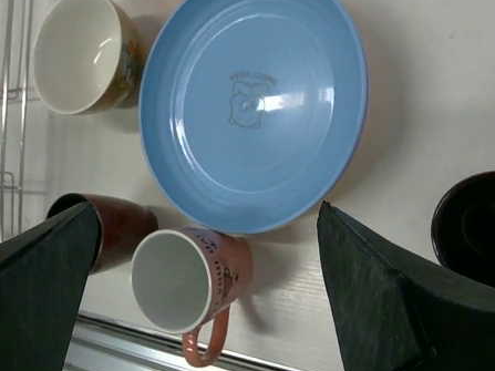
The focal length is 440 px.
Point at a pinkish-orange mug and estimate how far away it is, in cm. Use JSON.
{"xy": [191, 272], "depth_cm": 32.6}
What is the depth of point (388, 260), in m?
0.093
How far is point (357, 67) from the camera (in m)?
0.275
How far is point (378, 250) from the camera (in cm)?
9.9
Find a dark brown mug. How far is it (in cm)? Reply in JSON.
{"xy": [126, 223], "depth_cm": 35.8}
